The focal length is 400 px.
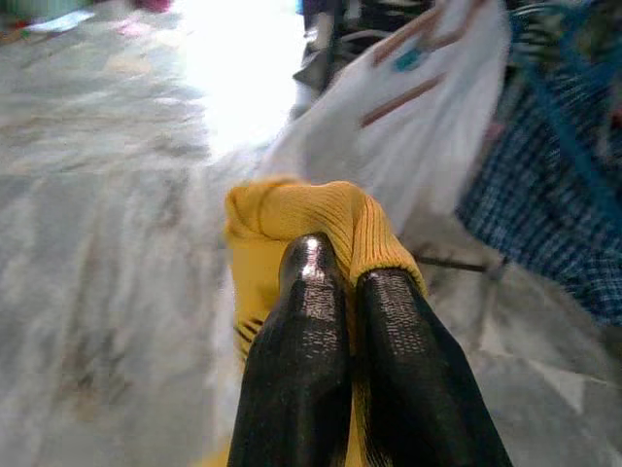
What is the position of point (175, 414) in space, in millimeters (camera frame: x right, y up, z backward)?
(-281, -362, -787)

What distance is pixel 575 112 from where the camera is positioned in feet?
1.495

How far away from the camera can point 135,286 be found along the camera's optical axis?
93.5cm

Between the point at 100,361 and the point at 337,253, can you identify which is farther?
the point at 100,361

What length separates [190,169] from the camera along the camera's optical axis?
121.2cm

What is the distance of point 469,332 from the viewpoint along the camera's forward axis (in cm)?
98.8

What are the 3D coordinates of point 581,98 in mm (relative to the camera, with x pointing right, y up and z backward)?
(303, 155, -448)

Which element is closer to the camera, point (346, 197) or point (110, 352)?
point (346, 197)

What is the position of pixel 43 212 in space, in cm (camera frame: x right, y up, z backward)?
(-71.7, 5.7, -103.1)

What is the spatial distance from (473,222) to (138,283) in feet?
2.480

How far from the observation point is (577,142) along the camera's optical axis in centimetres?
46.3

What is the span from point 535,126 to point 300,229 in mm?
507

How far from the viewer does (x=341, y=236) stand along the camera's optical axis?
8.8cm

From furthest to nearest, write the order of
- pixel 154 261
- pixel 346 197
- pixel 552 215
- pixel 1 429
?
pixel 154 261 > pixel 1 429 > pixel 552 215 > pixel 346 197

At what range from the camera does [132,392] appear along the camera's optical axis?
80.0 cm

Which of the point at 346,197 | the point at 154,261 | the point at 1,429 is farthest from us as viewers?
the point at 154,261

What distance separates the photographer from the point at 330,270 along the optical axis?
0.253 ft

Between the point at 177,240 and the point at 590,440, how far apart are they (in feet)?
3.521

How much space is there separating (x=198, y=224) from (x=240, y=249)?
0.994 meters

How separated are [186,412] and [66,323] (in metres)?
0.336

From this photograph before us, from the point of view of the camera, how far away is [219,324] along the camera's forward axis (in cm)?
90.6
